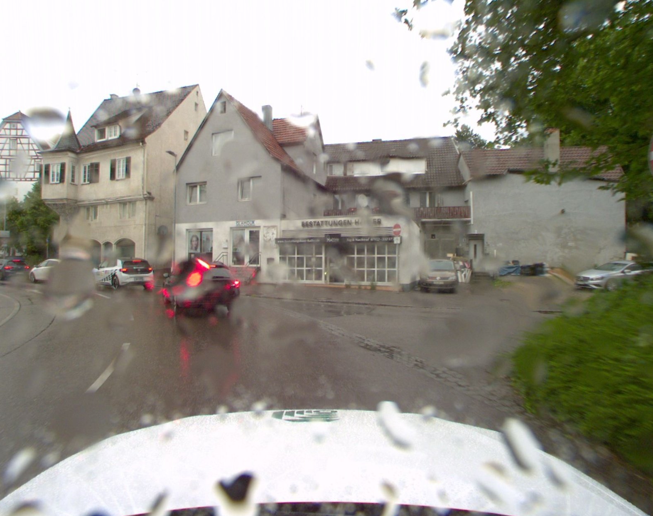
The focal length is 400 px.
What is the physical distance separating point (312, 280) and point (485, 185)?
15.1 m

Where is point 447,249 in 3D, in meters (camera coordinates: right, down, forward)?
(8.78, -0.59, 30.43)

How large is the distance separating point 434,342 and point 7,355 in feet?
24.6

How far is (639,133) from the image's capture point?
302 inches

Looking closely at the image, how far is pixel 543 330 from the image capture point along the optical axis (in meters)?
5.12

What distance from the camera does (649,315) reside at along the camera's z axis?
12.6ft

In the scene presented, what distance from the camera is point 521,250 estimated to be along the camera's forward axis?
28.3 m

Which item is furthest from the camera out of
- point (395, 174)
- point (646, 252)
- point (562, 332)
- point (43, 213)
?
point (43, 213)

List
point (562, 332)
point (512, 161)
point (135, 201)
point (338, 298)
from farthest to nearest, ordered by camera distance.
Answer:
point (512, 161)
point (135, 201)
point (338, 298)
point (562, 332)

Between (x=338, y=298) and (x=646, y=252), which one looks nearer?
(x=646, y=252)

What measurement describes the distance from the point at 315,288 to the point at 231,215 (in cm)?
699

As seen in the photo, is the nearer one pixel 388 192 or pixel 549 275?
pixel 549 275

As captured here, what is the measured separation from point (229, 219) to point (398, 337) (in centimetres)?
1764

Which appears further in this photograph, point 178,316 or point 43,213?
point 43,213

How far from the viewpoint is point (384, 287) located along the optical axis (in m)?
20.2

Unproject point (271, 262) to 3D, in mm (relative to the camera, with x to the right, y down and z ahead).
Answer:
(-3218, 247, 22802)

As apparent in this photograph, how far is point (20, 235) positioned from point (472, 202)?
46.0 metres

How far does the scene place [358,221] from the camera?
21.2 metres

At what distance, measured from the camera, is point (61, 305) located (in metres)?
13.3

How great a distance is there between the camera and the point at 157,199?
89.7ft

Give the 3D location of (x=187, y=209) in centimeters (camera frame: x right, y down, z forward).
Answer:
(-892, -308, 2510)

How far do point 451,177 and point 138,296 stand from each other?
23.1 meters

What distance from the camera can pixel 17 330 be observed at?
875cm
